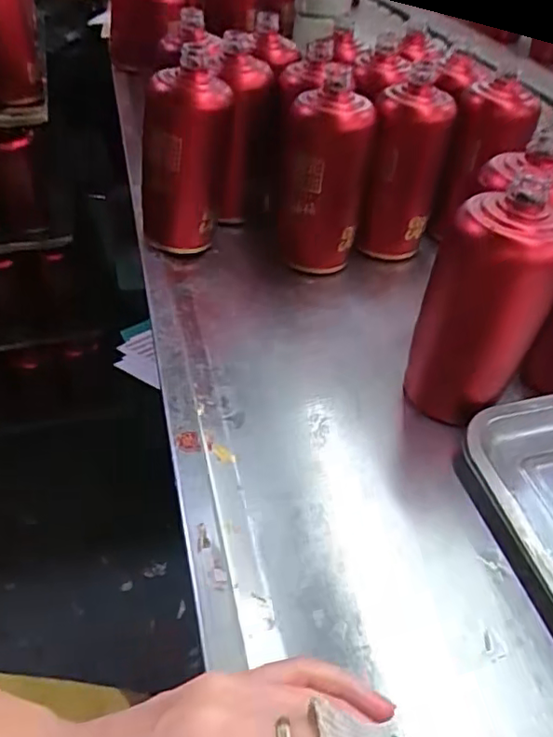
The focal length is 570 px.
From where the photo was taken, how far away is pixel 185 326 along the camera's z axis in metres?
0.526

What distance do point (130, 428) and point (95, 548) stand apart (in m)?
0.248

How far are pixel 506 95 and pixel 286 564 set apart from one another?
20.73 inches

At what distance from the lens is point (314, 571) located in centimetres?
35.5

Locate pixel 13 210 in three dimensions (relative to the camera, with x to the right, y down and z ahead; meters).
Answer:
(-0.527, -0.316, 1.138)

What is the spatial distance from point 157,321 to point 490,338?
290 millimetres

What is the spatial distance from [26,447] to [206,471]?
88.2 centimetres

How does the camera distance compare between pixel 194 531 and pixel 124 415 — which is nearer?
pixel 194 531

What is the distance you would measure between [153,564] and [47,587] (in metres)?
0.184

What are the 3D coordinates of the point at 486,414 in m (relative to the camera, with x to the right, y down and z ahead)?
(0.160, 0.035, 0.433)

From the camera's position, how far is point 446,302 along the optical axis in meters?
0.410

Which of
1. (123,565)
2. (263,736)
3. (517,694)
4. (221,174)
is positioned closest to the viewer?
(263,736)

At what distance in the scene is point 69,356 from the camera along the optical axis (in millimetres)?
1122

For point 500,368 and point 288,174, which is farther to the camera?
point 288,174

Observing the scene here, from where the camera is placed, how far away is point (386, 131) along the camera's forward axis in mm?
557

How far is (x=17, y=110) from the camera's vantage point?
82.3 centimetres

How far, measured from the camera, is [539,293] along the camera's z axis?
37.9cm

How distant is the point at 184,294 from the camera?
0.567m

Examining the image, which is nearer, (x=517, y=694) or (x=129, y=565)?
(x=517, y=694)

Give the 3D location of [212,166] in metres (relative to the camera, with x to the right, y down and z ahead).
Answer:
(-0.068, -0.217, 0.607)

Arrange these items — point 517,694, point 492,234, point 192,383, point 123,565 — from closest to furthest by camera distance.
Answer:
1. point 517,694
2. point 492,234
3. point 192,383
4. point 123,565

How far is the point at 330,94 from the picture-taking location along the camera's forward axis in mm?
536
